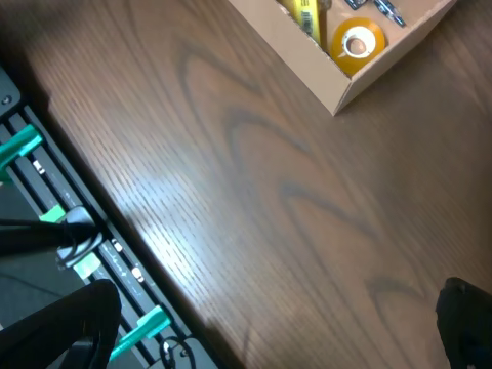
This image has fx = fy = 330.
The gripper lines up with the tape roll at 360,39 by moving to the right.
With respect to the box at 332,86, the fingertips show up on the left side of the frame.
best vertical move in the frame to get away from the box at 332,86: down
